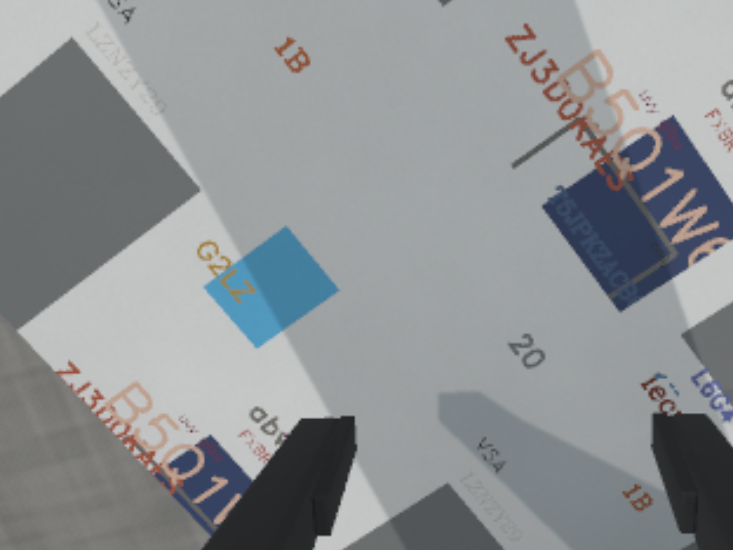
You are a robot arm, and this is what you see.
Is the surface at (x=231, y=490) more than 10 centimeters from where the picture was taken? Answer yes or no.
Yes
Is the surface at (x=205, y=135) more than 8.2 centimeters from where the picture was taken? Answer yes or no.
Yes
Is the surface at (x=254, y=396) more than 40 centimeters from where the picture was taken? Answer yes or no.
No
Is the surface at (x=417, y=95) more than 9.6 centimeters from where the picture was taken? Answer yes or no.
Yes
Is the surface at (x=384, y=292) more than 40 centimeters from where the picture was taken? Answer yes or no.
No
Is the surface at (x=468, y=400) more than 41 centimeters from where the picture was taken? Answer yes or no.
No
